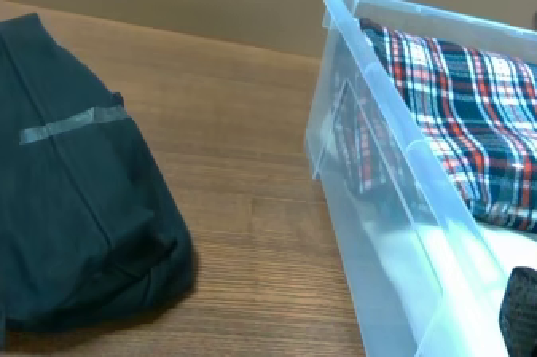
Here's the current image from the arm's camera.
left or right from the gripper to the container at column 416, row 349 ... Right.
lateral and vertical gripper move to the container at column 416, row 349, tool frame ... Right by 7 cm, down by 12 cm.
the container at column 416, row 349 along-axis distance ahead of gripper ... 9 cm.
